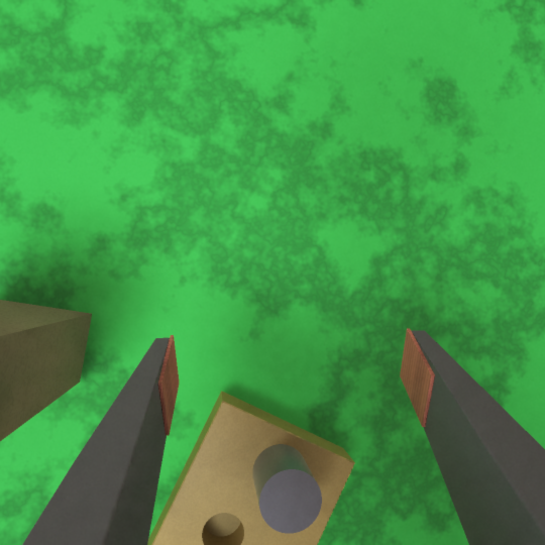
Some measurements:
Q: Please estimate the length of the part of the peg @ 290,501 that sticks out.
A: 0.029 metres
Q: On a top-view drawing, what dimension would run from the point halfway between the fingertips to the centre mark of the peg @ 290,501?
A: 0.062 metres
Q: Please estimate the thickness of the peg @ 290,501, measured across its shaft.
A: 0.024 metres
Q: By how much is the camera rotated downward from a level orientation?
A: 82 degrees
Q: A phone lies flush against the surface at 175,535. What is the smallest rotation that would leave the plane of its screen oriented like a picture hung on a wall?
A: 90 degrees
